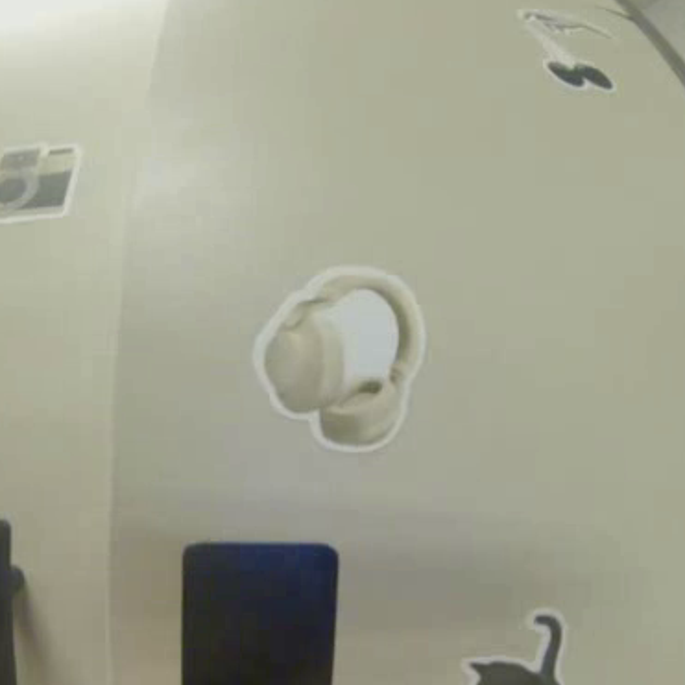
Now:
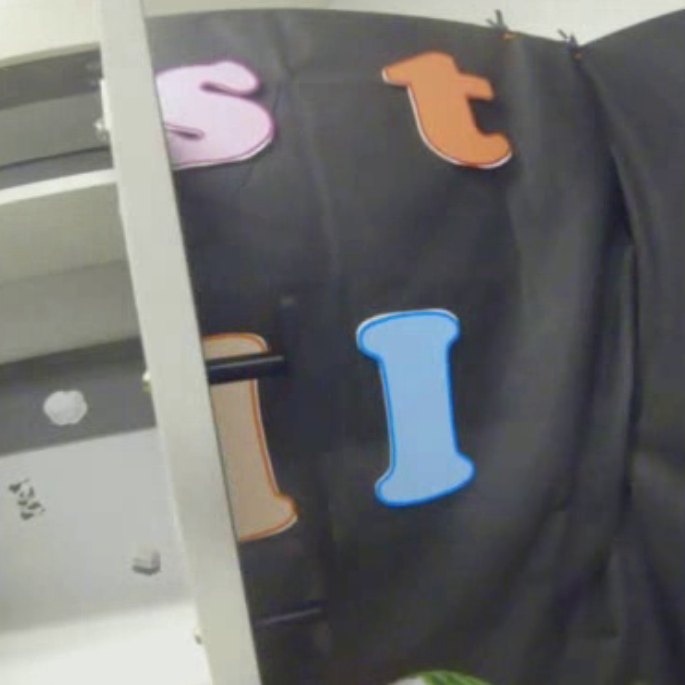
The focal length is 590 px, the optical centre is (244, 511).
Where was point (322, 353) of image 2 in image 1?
hidden
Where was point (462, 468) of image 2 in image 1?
out of view
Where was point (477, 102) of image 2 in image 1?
out of view
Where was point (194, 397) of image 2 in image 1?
moved
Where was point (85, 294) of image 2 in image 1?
hidden
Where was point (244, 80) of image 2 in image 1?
hidden
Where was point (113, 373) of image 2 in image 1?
hidden
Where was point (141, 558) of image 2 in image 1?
out of view
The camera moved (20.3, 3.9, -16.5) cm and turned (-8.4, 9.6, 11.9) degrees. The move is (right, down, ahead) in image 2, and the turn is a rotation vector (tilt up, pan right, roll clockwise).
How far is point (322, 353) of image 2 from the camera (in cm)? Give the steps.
Same point in image 1: hidden, so can't triangulate
Estimated depth ~ 72.3 cm
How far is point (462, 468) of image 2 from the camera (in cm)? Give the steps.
Same point in image 1: out of view, so can't triangulate
Estimated depth ~ 77.5 cm
